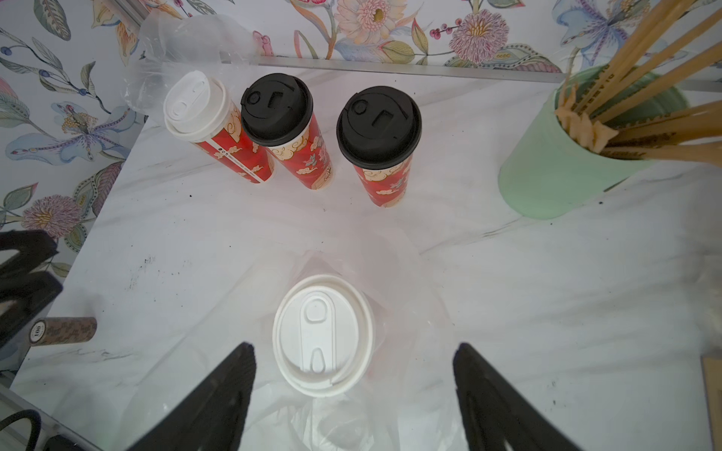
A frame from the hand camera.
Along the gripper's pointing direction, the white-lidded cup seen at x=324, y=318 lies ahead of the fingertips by 9 cm.
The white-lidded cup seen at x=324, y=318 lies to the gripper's left.
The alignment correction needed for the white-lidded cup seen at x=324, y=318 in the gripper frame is 2 cm to the left and 7 cm down.
